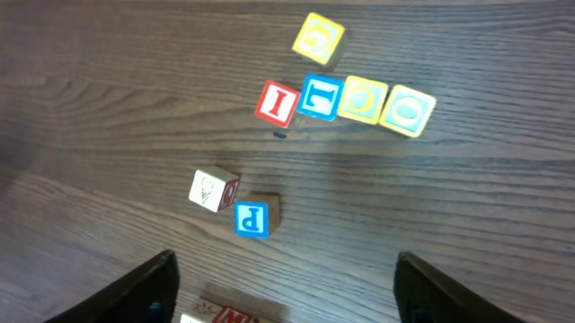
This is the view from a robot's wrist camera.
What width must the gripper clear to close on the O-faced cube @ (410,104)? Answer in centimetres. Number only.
3.0
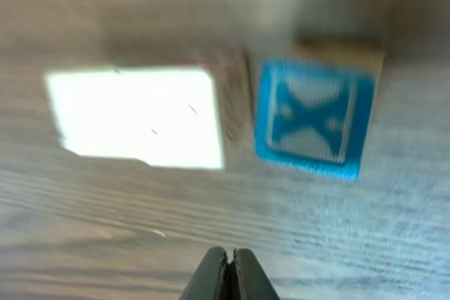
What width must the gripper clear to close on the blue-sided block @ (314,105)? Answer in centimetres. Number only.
3.0
